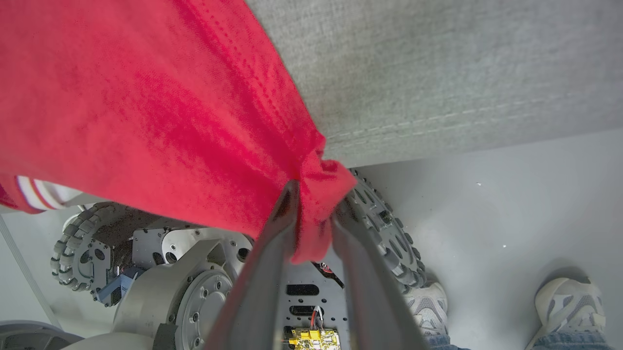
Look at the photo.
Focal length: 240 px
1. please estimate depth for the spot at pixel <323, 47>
8.8cm.
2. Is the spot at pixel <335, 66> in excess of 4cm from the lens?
Yes.
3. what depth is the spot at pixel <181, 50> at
9.6cm.
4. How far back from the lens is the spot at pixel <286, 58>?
9.0cm.
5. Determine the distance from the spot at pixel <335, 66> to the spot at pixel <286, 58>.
1.9cm.
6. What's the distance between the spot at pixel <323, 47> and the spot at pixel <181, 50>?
5.8cm.
